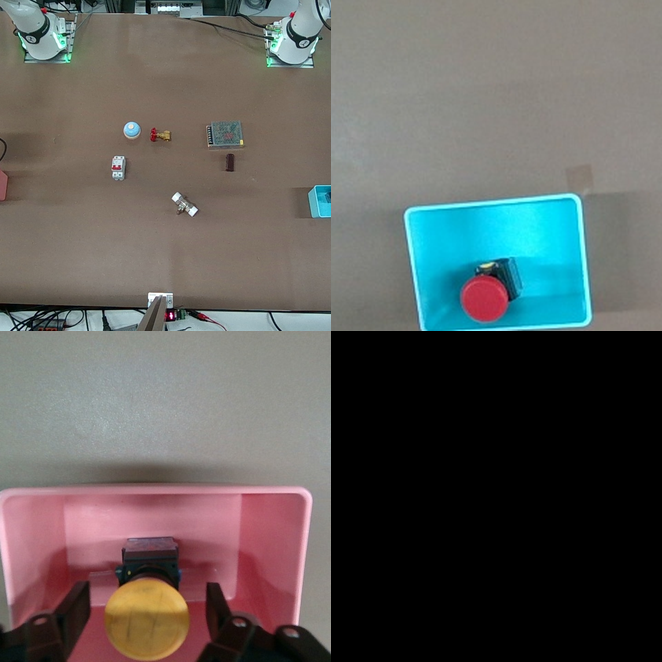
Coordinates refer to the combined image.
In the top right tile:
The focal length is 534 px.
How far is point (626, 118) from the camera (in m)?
0.47
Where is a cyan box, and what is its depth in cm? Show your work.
Position in the image: (419, 276)
Opposite edges: (412, 274), (585, 259)
Apparent size = √((585 - 412)² + (274 - 259)²) = 174 px
Actual size ≈ 15.8 cm
Depth = focal length · actual size / apparent size = 534 · 15.8 / 174 = 48.5 cm
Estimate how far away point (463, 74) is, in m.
0.48
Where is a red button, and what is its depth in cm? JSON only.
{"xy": [485, 298], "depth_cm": 43.2}
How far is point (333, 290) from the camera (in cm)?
52.7
